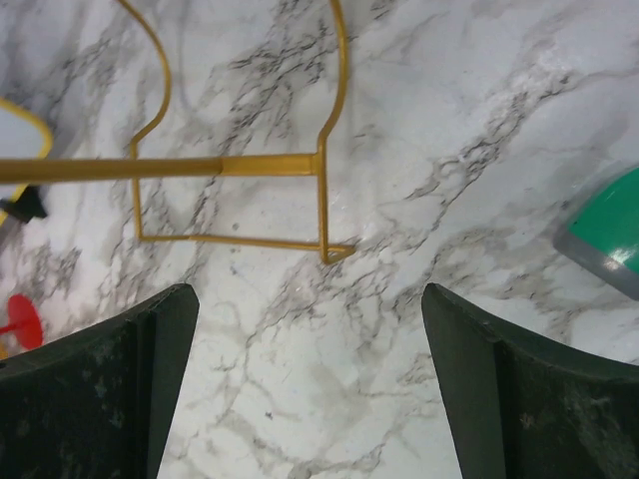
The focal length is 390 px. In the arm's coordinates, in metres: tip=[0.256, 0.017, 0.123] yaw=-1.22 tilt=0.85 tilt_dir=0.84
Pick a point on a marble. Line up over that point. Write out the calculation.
Marble: pixel (491, 109)
Spot straight below the gripper: (397, 249)
Gap right in the image ≈ 0.053 m
Gap up in the image ≈ 0.080 m
Image right, in the arm's axes = (cos(yaw), sin(yaw)) = (cos(-1.22), sin(-1.22)) = (0.344, -0.939)
Image up, in the arm's axes = (-sin(yaw), cos(yaw)) = (0.939, 0.344)
Move = gap right · image right + gap up · image up = 0.053 · (0.344, -0.939) + 0.080 · (0.939, 0.344) = (0.093, -0.022) m
New position = tip + move = (0.256, 0.017) + (0.093, -0.022) = (0.349, -0.005) m
Distance to move = √(0.093² + (-0.022)²) = 0.096 m
Lined up before the move (within 0.02 m)? 0.096 ≥ 0.02, so no
